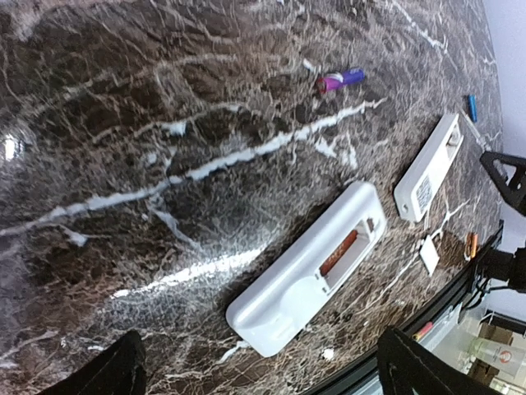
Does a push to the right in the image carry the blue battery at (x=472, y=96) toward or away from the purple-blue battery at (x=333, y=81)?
away from

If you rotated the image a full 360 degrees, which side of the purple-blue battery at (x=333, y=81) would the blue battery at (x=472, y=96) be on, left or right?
right

